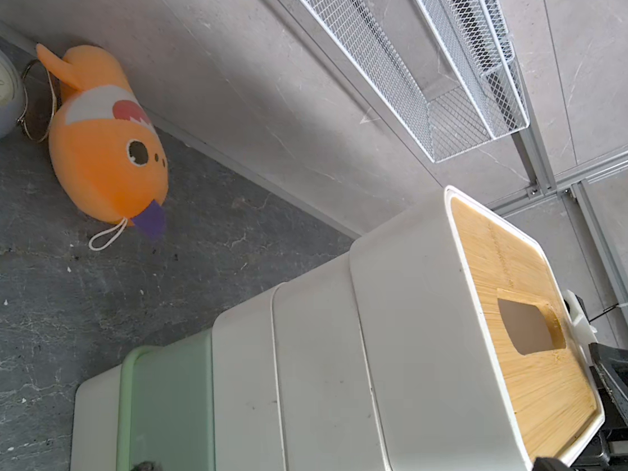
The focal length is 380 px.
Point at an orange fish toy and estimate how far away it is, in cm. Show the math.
Pixel: (108, 154)
Edge pixels: (93, 46), (118, 233)
Size in pixels = √((118 - 93)² + (233 - 46)²) = 189 px
Physical size ≈ 18.6 cm
Distance from the camera = focal length · physical size / size in pixels = 380 · 18.6 / 189 = 37.4 cm
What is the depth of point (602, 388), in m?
0.28
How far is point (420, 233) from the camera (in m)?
0.18
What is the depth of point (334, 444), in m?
0.18
